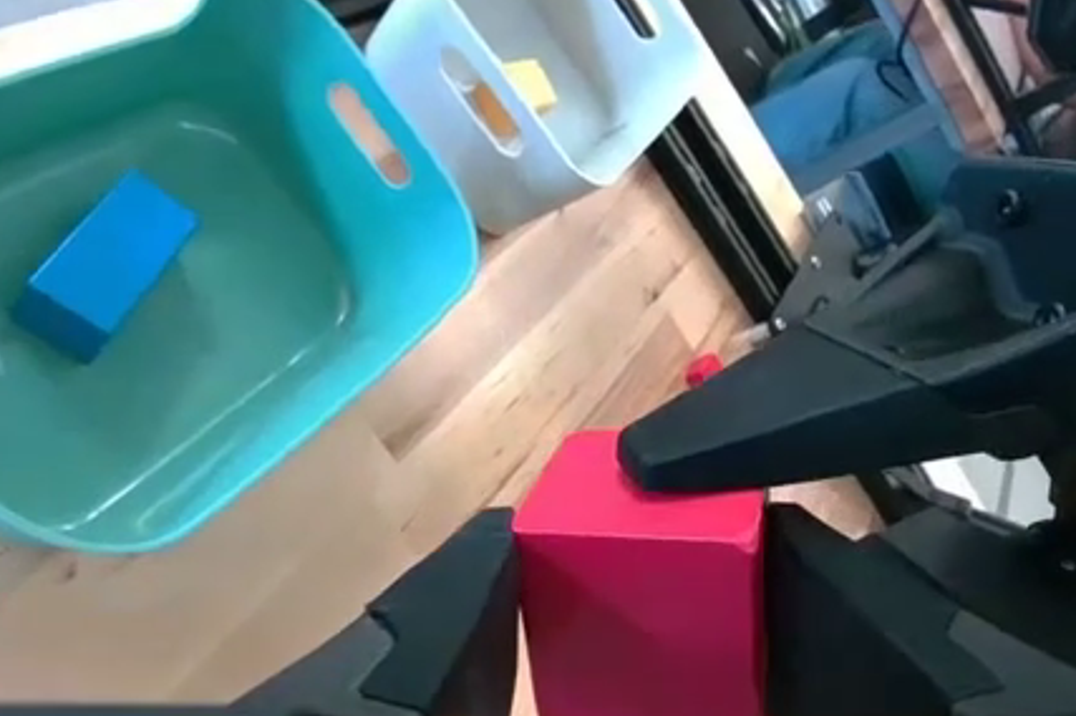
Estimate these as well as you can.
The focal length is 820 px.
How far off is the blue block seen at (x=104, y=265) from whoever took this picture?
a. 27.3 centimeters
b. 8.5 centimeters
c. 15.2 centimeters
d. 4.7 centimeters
a

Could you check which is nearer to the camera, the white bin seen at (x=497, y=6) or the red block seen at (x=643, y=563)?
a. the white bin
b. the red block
b

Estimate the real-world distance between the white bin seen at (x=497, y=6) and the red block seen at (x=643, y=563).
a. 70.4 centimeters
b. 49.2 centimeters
b

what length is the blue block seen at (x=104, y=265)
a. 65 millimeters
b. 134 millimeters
a

